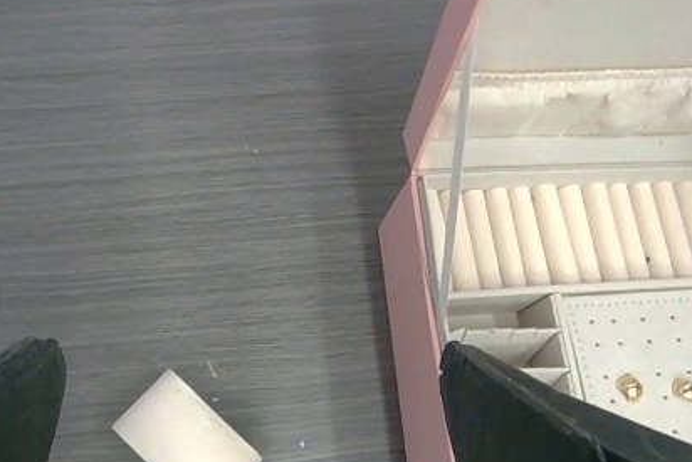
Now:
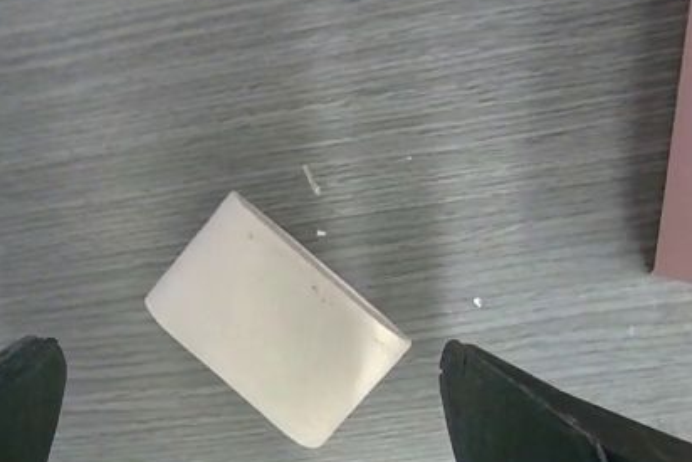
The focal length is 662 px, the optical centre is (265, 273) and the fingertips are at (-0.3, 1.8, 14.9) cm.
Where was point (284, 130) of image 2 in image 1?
[198, 340]
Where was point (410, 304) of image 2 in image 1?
[264, 443]
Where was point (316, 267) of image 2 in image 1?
[213, 411]
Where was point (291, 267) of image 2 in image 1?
[199, 410]
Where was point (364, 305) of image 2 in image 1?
[238, 434]
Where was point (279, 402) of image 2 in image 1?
out of view
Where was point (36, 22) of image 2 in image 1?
[63, 270]
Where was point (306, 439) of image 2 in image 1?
out of view
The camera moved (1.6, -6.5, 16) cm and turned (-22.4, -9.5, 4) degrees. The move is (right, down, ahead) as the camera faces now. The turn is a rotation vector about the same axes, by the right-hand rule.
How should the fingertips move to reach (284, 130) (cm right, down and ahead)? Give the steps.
Match in image 1: (198, 340)
Lens distortion: small
Corrected for the turn = (198, 340) rotated by (22.4, 9.5, -4) degrees = (305, 76)
Parallax in y = 76 − 130 = -54 px
Pixels from centre = 76 − 273 = -197 px
Depth = (focal length × move down − pixels from centre × move ahead) / parallax = (662 × (-6.5) − (-197) × 16) / (-54) = (-4303 − (-3152)) / (-54) = -1151 / (-54) = 21.3 cm
Right of the camera = (x − centre x) × depth / focal length = (284 − 265) × 21.3 / 662 = 0.6 cm
Down from the camera = (y − centre y) × depth / focal length = (130 − 273) × 21.3 / 662 = -4.6 cm
From the fingertips = (right, down, depth) − fingertips = (0.6, -4.6, 21.3) − (-0.3, 1.8, 14.9) = (0.9, -6.4, 6.4) cm
Between the fingers? no
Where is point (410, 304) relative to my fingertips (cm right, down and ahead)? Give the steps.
Match in image 1: (264, 443)
Lens distortion: small
Corrected for the turn = (264, 443) rotated by (22.4, 9.5, -4) degrees = (378, 176)
Parallax in y = 176 − 304 = -128 px
Pixels from centre = 176 − 273 = -97 px
Depth = (focal length × move down − pixels from centre × move ahead) / parallax = (662 × (-6.5) − (-97) × 16) / (-128) = (-4303 − (-1552)) / (-128) = -2751 / (-128) = 21.5 cm
Right of the camera = (x − centre x) × depth / focal length = (410 − 265) × 21.5 / 662 = 4.7 cm
Down from the camera = (y − centre y) × depth / focal length = (304 − 273) × 21.5 / 662 = 1.0 cm
From the fingertips = (right, down, depth) − fingertips = (4.7, 1.0, 21.5) − (-0.3, 1.8, 14.9) = (5.0, -0.8, 6.6) cm
Between the fingers? no
